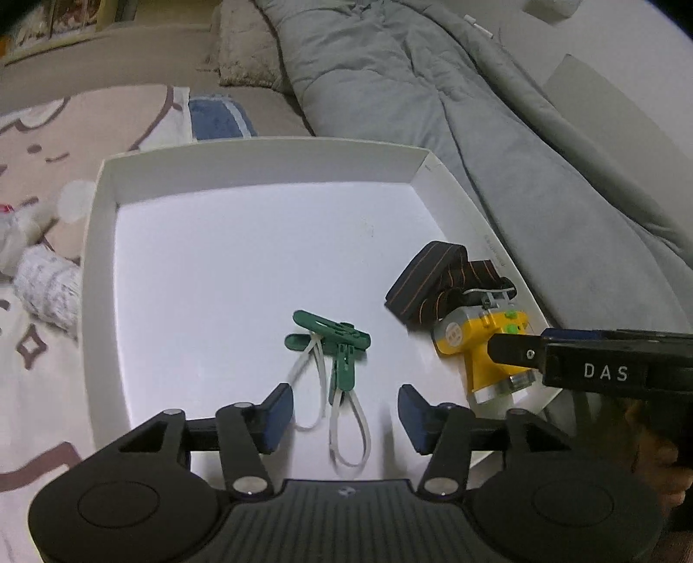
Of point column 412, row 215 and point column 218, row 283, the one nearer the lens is point column 218, row 283.
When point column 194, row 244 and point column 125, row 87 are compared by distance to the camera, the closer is point column 194, row 244.
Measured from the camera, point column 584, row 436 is 20.4 cm away.
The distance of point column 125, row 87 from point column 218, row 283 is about 39.5 cm.
